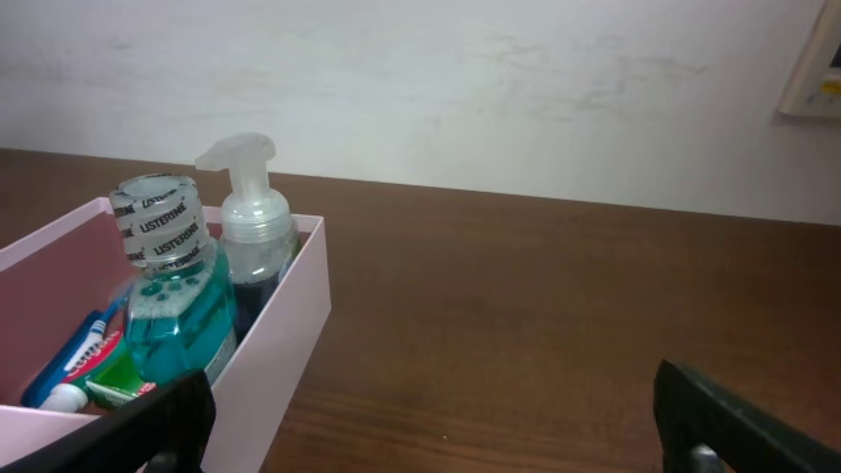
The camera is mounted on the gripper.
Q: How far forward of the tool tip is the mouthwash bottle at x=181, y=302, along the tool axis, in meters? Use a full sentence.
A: The along-axis distance from the fingertips to the mouthwash bottle at x=181, y=302 works out to 0.07 meters.
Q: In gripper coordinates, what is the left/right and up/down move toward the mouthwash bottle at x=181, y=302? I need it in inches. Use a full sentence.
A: The in-plane displacement from the gripper axis to the mouthwash bottle at x=181, y=302 amounts to 4 inches left and 1 inch down.
